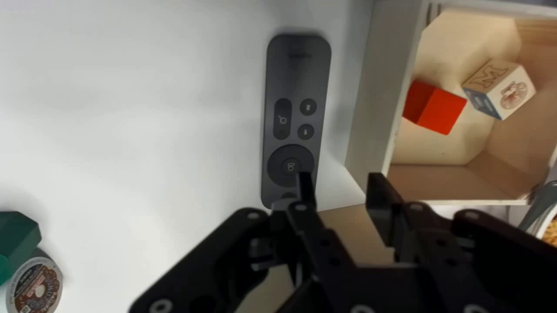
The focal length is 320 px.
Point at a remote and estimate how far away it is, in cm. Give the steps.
Pixel: (297, 78)
Endpoints: (263, 119), (322, 122)
Span in pixels = √((322 - 263)² + (122 - 119)²) = 59 px
Actual span ≈ 4.5 cm
Depth = focal length × actual span / span in pixels = 320 × 4.5 / 59 = 24.4 cm
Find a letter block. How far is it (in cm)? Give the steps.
Pixel: (500, 88)
Endpoints: (481, 67), (517, 109)
Span in pixels = √((517 - 481)² + (109 - 67)²) = 55 px
Actual span ≈ 4.0 cm
Depth = focal length × actual span / span in pixels = 320 × 4.0 / 55 = 23.3 cm
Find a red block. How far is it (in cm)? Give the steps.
Pixel: (440, 111)
Endpoints: (424, 127), (440, 89)
Span in pixels = √((440 - 424)² + (127 - 89)²) = 41 px
Actual span ≈ 2.8 cm
Depth = focal length × actual span / span in pixels = 320 × 2.8 / 41 = 21.9 cm
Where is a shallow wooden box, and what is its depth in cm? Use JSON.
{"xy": [370, 99], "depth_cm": 22.5}
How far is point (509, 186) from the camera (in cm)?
24.6
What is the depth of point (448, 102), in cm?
22.4
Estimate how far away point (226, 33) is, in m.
0.214
